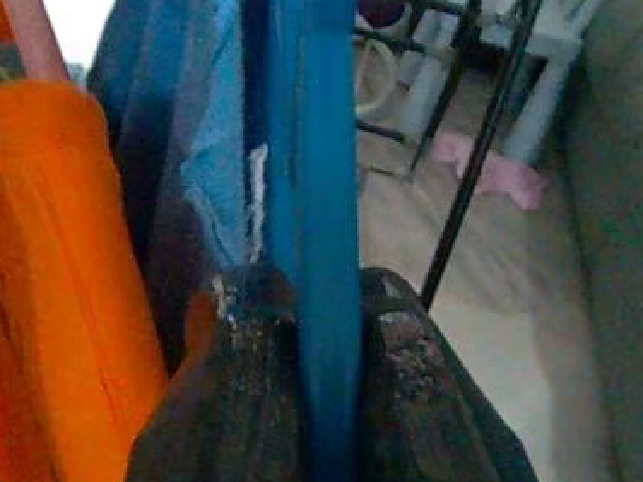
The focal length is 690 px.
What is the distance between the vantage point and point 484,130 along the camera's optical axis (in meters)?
0.764

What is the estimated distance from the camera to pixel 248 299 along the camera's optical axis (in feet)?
0.256

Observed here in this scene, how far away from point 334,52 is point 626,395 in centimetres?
93.9

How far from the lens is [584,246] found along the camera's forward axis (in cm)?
118.2

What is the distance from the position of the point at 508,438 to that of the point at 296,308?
2.5 cm

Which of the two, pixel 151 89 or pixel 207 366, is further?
pixel 151 89

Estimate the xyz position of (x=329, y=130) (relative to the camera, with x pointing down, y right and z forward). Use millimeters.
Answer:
(-12, 1, 76)

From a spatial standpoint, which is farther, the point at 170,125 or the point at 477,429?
the point at 170,125

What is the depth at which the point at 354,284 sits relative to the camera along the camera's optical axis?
2.88 inches

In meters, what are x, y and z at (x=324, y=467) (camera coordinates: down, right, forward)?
(0.022, 0.000, 0.068)

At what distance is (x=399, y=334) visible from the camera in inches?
2.84

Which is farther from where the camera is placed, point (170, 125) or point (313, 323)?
point (170, 125)

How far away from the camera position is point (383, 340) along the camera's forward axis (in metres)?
0.071

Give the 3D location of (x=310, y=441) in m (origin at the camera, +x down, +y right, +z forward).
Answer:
(0.020, -0.001, 0.068)

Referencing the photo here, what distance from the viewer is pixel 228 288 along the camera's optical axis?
8.0 centimetres

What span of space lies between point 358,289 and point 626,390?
93.4 centimetres

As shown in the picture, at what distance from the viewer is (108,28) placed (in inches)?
6.64

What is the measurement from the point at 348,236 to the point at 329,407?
1.8 centimetres

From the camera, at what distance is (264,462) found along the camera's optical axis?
6.0 centimetres
